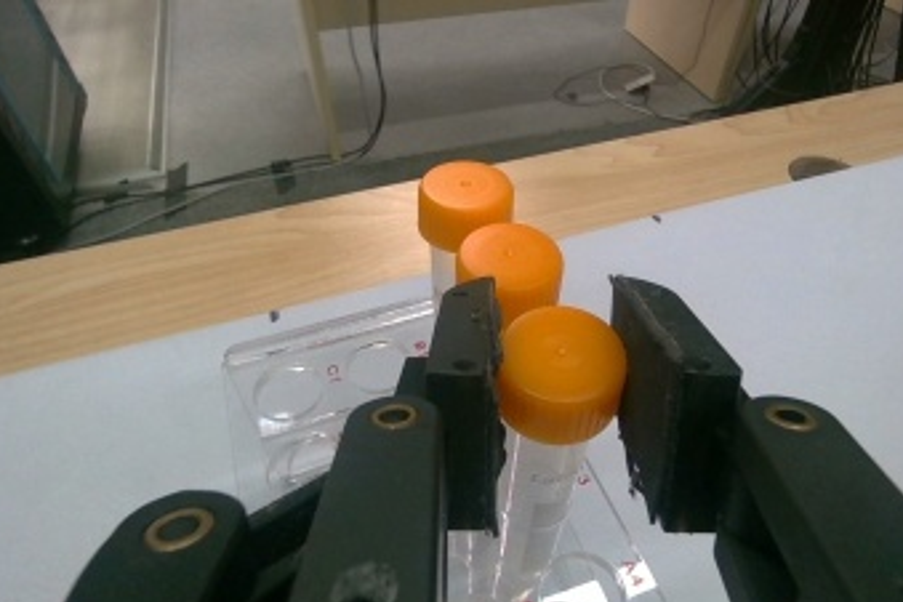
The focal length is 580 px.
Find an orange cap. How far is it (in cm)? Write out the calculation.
Pixel: (563, 352)
Opposite edges: (562, 307), (562, 443)
Apparent span = 443 - 307 = 136 px
Physical span ~ 2.1 cm
Distance = focal length * physical span / apparent span = 580 * 2.1 / 136 = 9.0 cm
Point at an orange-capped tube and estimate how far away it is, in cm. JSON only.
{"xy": [510, 251], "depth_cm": 9.8}
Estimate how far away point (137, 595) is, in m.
0.050
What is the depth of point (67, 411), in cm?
22.2
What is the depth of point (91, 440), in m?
0.214
